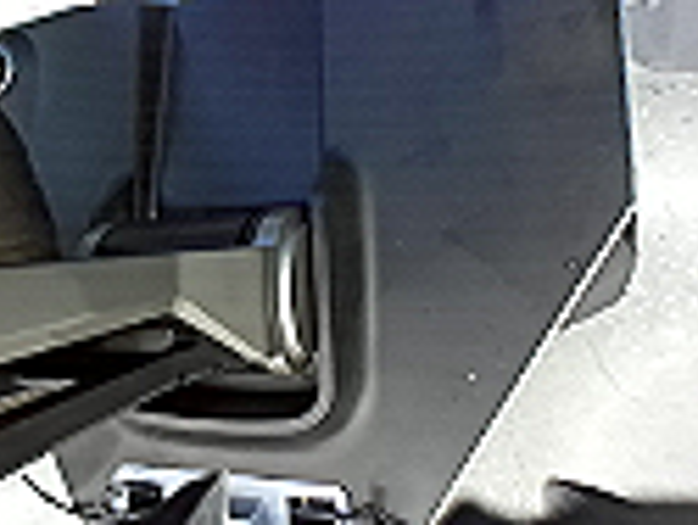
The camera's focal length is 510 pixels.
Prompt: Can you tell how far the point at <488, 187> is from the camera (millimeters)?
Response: The point at <488, 187> sits about 383 mm away.

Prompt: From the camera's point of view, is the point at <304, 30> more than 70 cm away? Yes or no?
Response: no

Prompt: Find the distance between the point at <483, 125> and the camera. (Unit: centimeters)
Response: I'd estimate 38.5 cm.

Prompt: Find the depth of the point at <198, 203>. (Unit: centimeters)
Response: About 45.3 cm.

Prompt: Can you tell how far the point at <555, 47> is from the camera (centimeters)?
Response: I'd say 37.7 cm.

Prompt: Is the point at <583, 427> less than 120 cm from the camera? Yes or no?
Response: yes

